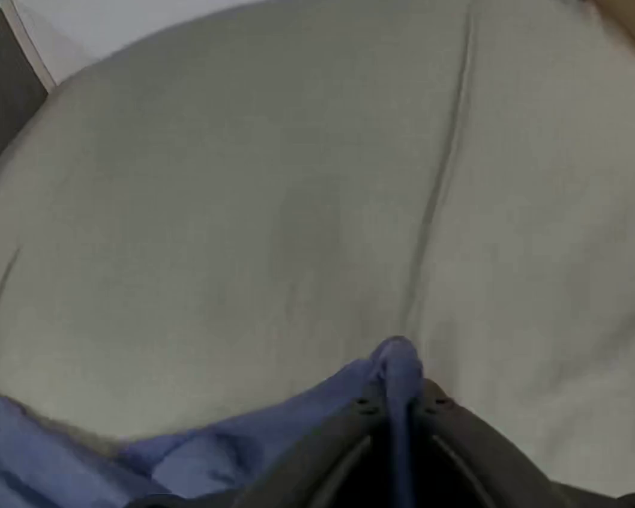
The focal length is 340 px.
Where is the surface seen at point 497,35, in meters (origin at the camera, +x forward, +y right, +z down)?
(0.352, 0.226, -0.299)

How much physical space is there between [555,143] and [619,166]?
0.07m

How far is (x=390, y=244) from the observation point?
226 mm

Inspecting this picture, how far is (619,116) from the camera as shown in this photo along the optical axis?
0.24 m

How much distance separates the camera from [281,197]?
0.27 meters

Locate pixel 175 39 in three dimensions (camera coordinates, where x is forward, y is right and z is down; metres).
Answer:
(0.608, -0.328, -0.442)

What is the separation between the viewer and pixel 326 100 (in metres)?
0.33

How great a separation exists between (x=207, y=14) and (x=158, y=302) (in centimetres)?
73.4

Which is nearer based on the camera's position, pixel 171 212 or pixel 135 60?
pixel 171 212

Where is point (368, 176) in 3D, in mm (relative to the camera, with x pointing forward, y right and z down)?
(262, 39, -61)

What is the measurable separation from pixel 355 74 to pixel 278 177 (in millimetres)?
167

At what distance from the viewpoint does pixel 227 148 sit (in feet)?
1.07

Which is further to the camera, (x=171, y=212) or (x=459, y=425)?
(x=171, y=212)

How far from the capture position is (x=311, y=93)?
1.130 feet

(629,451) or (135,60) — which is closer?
(629,451)

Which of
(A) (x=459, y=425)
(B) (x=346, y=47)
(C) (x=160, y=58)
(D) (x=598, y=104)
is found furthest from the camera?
(C) (x=160, y=58)

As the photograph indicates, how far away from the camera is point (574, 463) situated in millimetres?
127

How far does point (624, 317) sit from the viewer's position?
15.4cm

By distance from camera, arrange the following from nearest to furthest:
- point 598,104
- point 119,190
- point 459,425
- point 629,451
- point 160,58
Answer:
point 459,425, point 629,451, point 598,104, point 119,190, point 160,58

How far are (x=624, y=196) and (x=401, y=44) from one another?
319mm

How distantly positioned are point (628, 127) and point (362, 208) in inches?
11.49

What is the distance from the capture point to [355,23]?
43.4cm

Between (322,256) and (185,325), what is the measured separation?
0.363 ft
